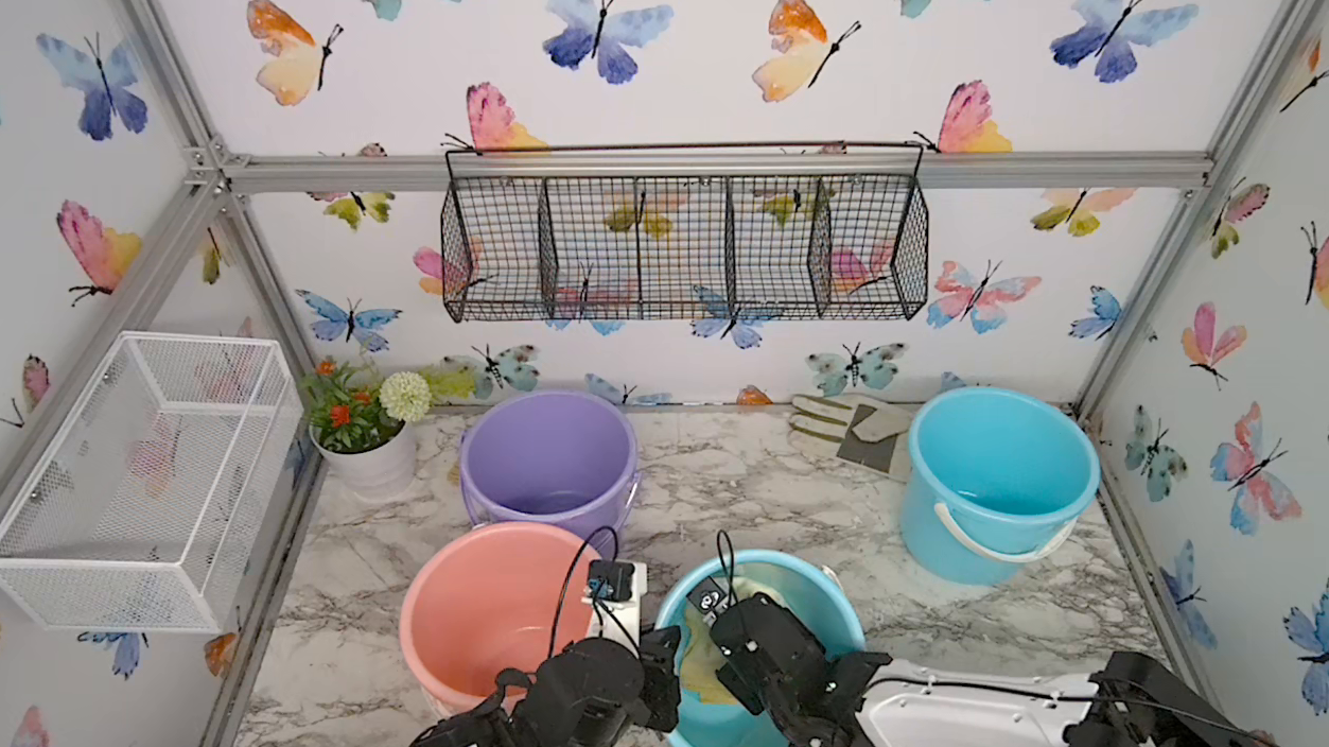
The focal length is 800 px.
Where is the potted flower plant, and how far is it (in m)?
(360, 427), 1.020 m
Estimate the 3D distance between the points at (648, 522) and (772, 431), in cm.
25.4
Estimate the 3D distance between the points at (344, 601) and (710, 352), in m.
0.611
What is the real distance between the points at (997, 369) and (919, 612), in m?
0.435
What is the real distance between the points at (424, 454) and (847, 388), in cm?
65.6
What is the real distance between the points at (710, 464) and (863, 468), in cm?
22.2
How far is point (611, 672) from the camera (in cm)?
55.6
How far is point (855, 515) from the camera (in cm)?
111.0
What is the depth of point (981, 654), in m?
0.976
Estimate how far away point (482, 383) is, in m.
1.241
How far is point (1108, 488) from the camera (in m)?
1.200
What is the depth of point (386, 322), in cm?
115.5
